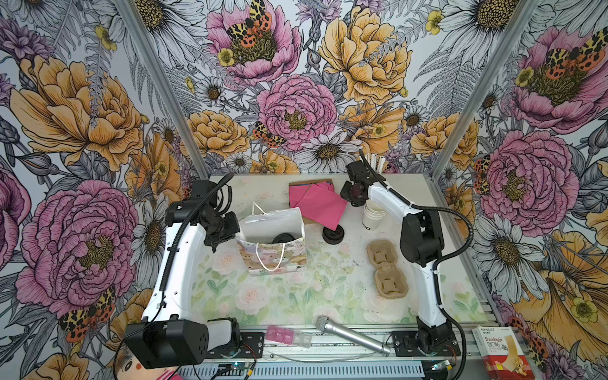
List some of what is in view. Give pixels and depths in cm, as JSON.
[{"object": "pink plastic clip box", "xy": [279, 334], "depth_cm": 75.6}, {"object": "bandage box red white", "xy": [499, 348], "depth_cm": 71.6}, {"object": "silver microphone", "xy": [323, 323], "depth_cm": 75.8}]
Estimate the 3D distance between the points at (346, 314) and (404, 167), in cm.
79.3
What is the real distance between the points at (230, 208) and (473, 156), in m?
0.971
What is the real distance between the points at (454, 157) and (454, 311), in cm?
66.8
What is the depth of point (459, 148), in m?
1.084
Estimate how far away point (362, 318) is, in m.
0.811
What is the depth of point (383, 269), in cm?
86.4
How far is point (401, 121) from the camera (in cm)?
104.7
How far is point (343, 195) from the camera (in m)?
0.939
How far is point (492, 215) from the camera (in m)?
0.894
